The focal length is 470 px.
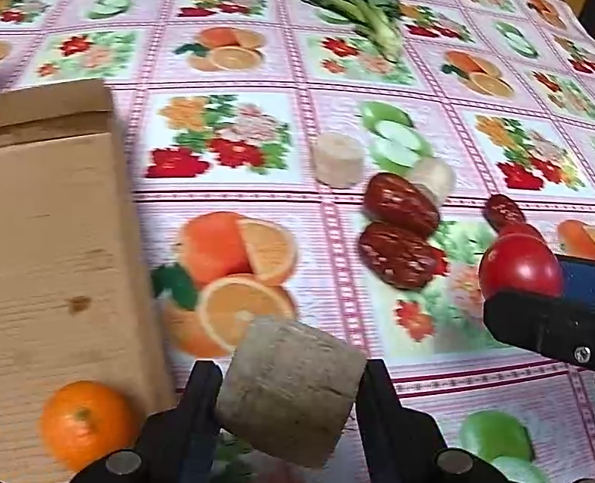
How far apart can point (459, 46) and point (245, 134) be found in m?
0.304

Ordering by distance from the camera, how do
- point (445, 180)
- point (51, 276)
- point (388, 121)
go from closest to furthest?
1. point (51, 276)
2. point (445, 180)
3. point (388, 121)

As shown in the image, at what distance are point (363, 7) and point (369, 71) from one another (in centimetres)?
10.3

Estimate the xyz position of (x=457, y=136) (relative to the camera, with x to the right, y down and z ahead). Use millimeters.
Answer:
(125, -82, 343)

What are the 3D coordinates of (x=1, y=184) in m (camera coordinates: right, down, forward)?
(-0.179, -0.035, 0.242)

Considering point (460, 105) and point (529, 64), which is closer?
point (460, 105)

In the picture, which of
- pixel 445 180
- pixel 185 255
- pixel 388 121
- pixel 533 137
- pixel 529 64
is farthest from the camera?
pixel 529 64

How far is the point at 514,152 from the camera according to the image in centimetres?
34.4

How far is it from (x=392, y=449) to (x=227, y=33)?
0.404m

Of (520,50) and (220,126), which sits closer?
(220,126)

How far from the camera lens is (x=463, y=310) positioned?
23.8 centimetres

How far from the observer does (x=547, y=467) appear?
183 mm

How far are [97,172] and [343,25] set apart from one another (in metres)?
0.314

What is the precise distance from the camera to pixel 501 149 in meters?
0.343

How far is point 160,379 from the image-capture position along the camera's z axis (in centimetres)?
16.0

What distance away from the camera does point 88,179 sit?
0.256m

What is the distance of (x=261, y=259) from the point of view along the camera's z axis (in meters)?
0.242

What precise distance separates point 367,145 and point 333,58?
125 mm

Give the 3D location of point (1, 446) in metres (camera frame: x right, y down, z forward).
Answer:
(-0.121, 0.083, 0.150)

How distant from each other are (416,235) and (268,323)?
16.5cm

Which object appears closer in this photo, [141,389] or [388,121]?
[141,389]

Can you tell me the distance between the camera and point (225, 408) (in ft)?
0.325

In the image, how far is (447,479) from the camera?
0.072 meters
